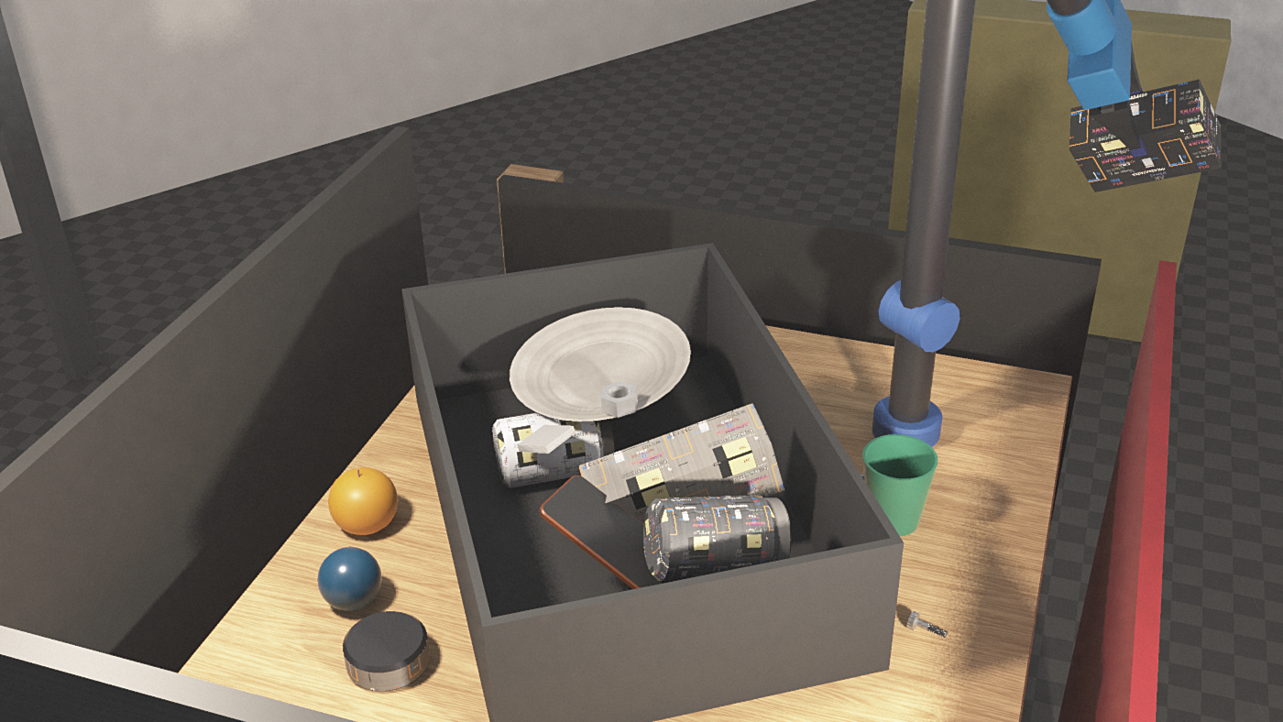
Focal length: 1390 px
the cup at 902,464 z-depth: 5.2 feet
the jar at 557,460 distance from lens: 5.3 feet
real distance the plate at 597,360 to the jar at 557,460: 0.5 feet
range offset point 888,341 behind the box at 1164,133: 0.9 feet
the plate at 597,360 depth estimate: 5.6 feet
the cup at 902,464 to point 643,473 straight line: 1.0 feet
point 619,644 depth value: 4.2 feet
